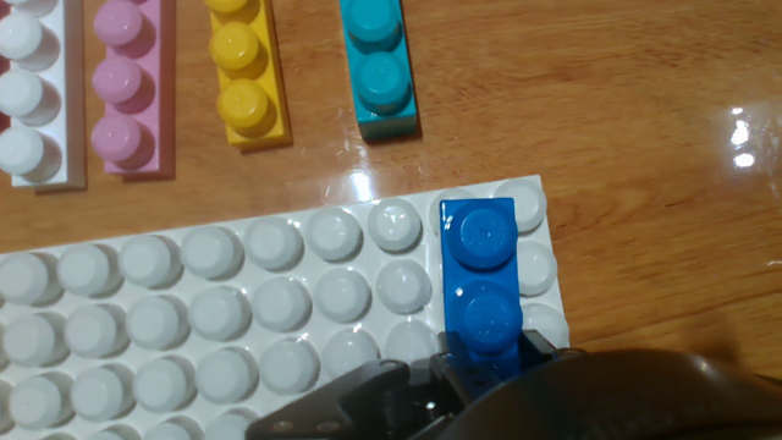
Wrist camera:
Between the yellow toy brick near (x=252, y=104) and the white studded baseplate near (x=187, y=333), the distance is 5 in.
